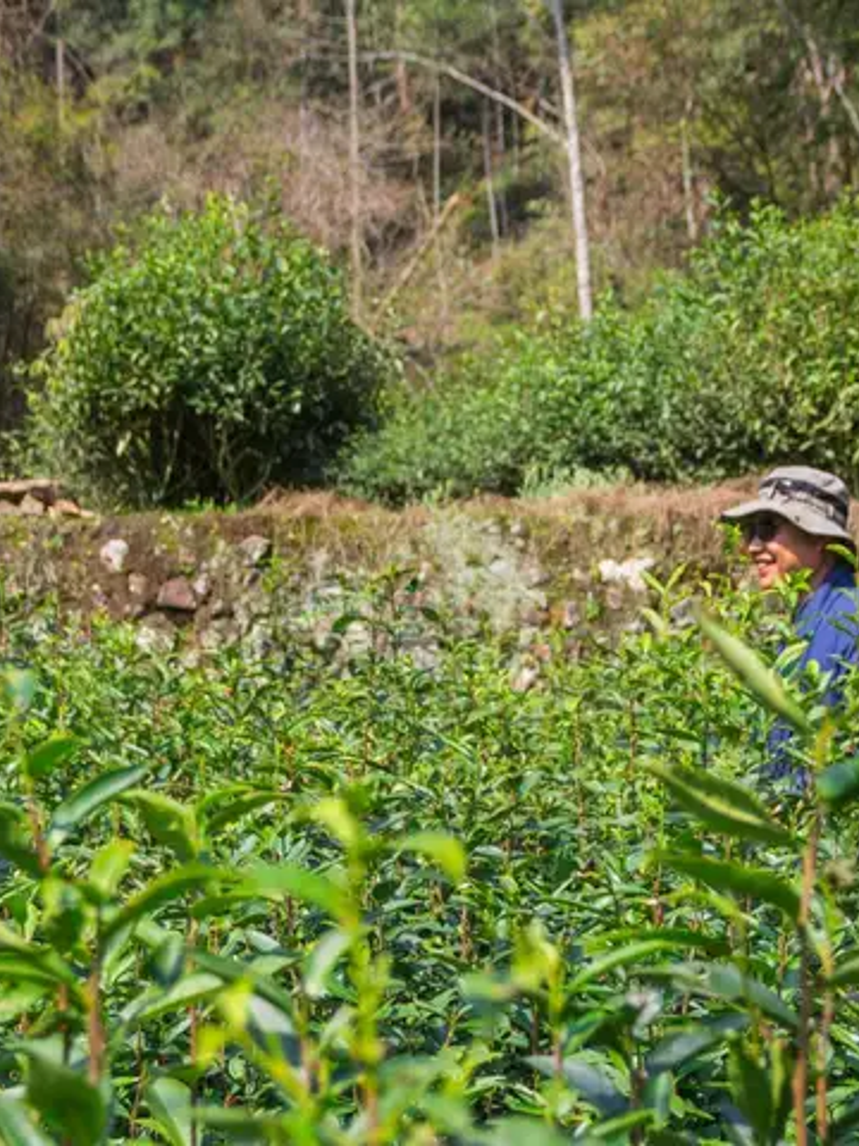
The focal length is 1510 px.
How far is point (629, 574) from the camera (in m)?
6.66
